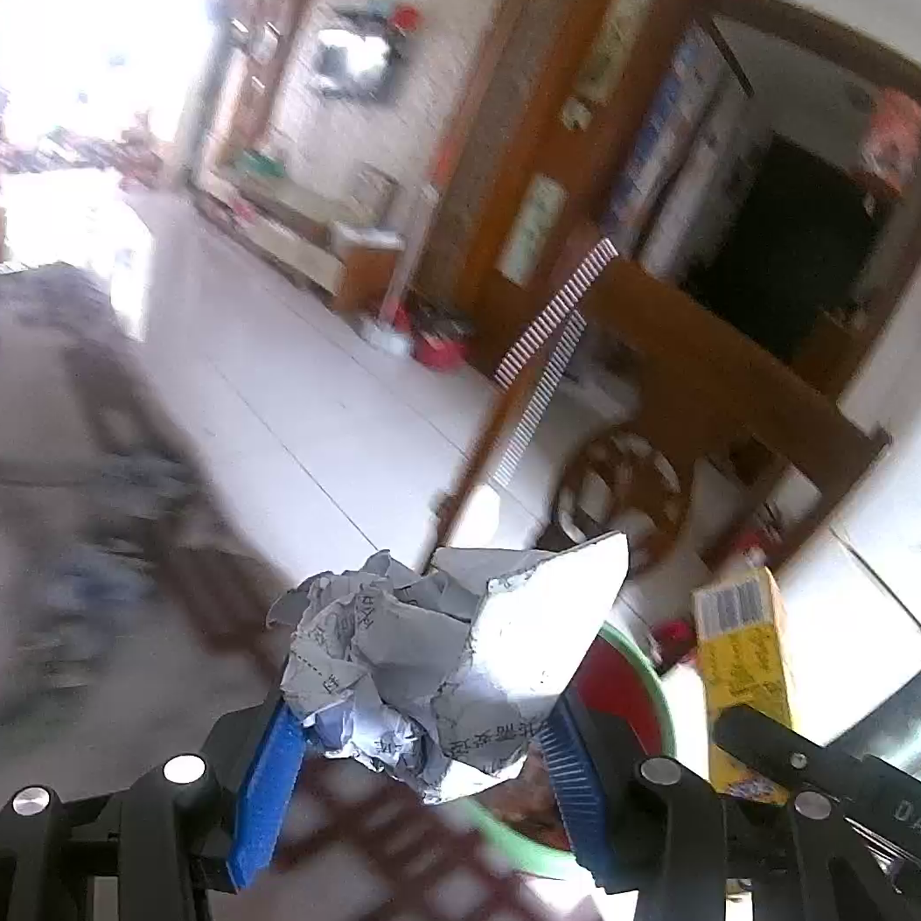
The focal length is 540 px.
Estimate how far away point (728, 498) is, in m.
2.324
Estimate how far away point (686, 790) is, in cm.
6.9
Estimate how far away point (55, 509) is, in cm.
27.5
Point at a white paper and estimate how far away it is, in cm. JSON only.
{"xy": [430, 679], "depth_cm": 9.7}
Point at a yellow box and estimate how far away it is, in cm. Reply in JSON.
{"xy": [741, 619], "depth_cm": 19.0}
